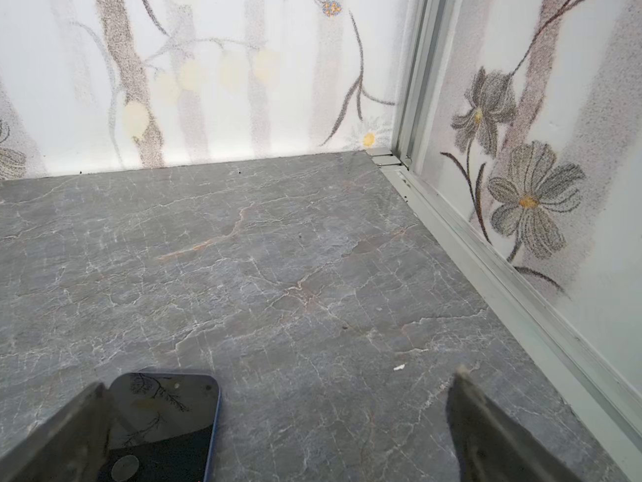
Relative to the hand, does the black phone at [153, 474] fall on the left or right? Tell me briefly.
I'm going with left.

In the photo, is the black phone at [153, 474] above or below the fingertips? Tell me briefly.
In the photo, the black phone at [153, 474] is below the fingertips.

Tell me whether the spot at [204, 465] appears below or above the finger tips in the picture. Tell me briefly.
In the picture, the spot at [204, 465] is below the finger tips.

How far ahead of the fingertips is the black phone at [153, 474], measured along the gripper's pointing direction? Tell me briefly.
It's 3.5 centimetres.

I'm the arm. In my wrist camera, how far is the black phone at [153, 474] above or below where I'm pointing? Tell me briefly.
Target offset 10.3 centimetres down.

